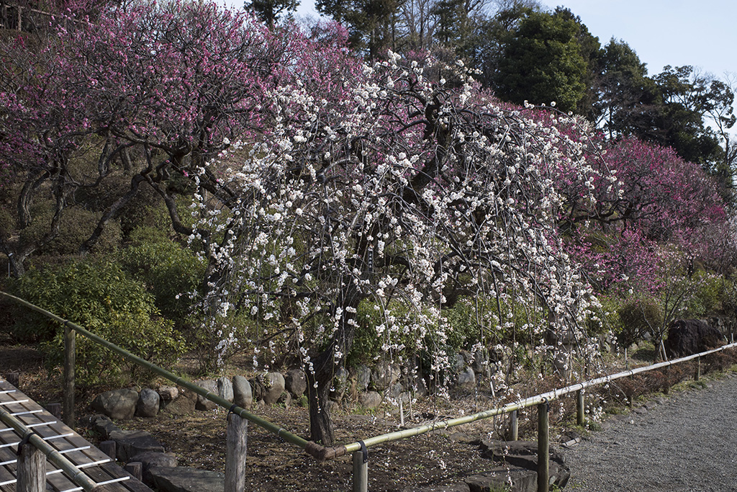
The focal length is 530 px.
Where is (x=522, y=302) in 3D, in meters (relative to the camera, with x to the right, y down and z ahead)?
(1.03, 0.37, 3.52)

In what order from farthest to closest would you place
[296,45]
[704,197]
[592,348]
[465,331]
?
[704,197]
[296,45]
[465,331]
[592,348]

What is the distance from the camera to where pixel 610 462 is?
4.86 meters

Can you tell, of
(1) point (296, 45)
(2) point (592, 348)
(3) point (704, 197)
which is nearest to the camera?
(2) point (592, 348)

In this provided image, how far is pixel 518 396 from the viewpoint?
3.71 meters

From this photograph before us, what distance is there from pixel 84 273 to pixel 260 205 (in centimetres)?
366

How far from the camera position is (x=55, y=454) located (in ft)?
7.22

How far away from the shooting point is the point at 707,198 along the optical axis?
18578 mm

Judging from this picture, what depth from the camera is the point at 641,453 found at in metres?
5.11

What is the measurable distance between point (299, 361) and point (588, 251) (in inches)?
347

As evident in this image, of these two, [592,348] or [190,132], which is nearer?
[592,348]

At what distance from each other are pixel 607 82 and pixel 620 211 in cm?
1310

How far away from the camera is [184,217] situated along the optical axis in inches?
468

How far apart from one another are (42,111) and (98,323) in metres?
4.79

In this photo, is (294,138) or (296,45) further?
(296,45)

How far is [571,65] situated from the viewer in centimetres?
2100

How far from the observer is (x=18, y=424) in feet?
8.13

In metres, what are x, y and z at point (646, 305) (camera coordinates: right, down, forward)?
(5.40, 1.15, 10.24)

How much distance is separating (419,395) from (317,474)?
134 inches

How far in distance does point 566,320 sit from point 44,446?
3693 millimetres

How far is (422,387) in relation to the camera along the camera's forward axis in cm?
725

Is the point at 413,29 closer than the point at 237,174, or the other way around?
the point at 237,174

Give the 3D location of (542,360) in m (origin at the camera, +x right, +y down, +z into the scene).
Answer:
(2.48, 1.63, 7.52)
